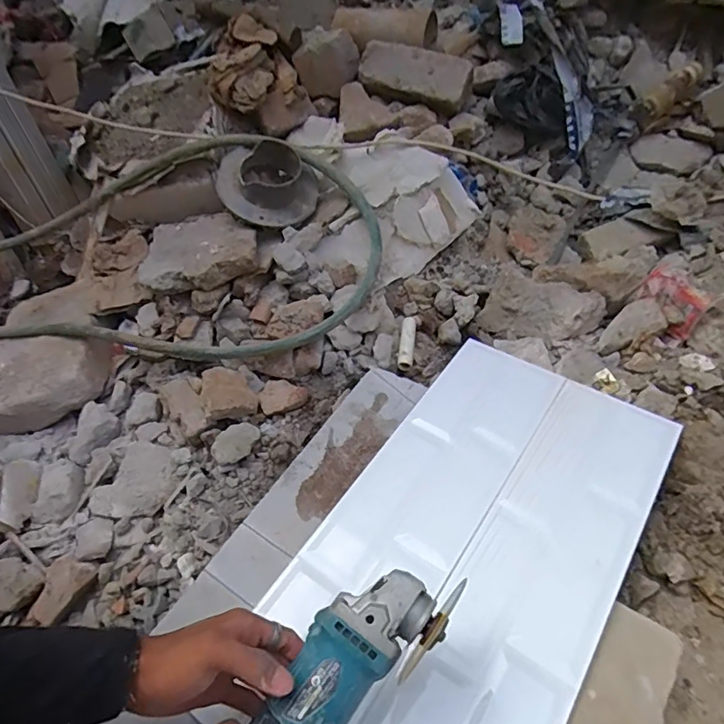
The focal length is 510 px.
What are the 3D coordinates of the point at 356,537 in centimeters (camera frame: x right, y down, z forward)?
(-0.7, 20.2, 57.1)

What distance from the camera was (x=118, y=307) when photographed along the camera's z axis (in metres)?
0.843

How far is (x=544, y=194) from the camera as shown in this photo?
0.979 m

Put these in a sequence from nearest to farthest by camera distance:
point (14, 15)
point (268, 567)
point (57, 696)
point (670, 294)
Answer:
point (57, 696) < point (268, 567) < point (670, 294) < point (14, 15)

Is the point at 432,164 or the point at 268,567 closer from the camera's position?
the point at 268,567

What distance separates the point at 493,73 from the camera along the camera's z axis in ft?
3.270

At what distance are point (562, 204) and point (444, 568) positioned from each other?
2.380 ft

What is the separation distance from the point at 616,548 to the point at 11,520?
2.486ft

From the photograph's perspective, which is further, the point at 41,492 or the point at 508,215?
the point at 508,215

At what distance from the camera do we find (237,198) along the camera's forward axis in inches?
33.38

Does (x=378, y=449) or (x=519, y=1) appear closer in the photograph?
(x=378, y=449)

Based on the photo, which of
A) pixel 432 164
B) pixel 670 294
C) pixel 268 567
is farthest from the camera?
pixel 432 164

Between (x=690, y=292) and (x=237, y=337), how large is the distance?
630mm

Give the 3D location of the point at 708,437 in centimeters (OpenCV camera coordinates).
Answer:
(42.4, 9.6, 65.0)

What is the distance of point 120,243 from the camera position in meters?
0.933

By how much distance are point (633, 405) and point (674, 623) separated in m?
0.264

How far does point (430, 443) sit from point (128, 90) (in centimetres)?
96.8

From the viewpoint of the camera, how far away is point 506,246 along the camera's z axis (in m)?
0.933

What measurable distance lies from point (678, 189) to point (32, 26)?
1.523m

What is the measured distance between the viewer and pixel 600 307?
782 mm

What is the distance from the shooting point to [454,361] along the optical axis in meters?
0.757

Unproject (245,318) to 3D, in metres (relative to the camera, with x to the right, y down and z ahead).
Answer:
(-0.187, -0.067, 0.809)

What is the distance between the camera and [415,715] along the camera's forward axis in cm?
45.3
